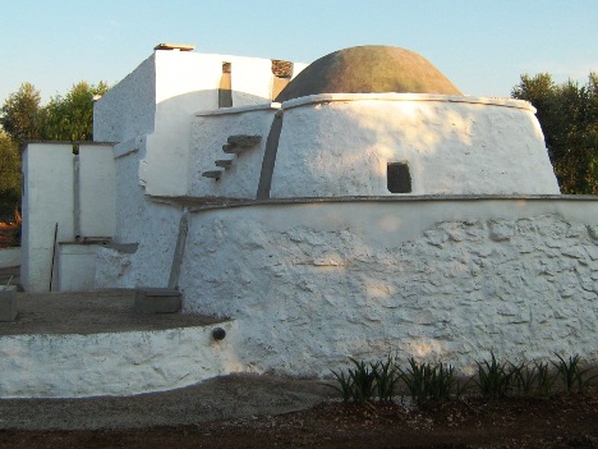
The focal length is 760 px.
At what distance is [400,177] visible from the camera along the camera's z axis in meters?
10.6

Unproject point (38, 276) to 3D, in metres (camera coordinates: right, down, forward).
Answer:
(-5.51, 1.11, 15.87)

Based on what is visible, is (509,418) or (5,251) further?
(5,251)

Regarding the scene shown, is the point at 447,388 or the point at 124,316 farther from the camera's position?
the point at 124,316

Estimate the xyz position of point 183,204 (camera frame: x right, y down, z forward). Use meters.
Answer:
(-1.96, -0.35, 12.75)

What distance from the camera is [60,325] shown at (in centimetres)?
878

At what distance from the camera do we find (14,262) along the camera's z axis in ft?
64.0

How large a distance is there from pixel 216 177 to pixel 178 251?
3124mm

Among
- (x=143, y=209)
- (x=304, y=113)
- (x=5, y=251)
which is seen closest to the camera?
(x=304, y=113)

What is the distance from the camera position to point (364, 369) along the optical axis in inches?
322

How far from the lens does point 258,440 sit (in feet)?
22.6

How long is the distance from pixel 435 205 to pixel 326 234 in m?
1.32

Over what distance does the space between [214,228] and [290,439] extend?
10.6ft

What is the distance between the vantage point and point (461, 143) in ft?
35.8

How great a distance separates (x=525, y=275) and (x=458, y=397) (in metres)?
1.98

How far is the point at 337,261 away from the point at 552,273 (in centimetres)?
268

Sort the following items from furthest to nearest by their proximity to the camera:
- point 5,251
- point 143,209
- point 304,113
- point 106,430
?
point 5,251 > point 143,209 > point 304,113 > point 106,430

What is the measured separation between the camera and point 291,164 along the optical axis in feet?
35.5

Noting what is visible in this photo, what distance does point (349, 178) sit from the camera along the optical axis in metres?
10.4

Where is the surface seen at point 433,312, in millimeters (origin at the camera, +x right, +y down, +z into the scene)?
(1548, 1012, 8808)

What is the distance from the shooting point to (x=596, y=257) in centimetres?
956

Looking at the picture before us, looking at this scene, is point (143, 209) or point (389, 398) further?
point (143, 209)

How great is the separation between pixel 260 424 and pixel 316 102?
509 centimetres
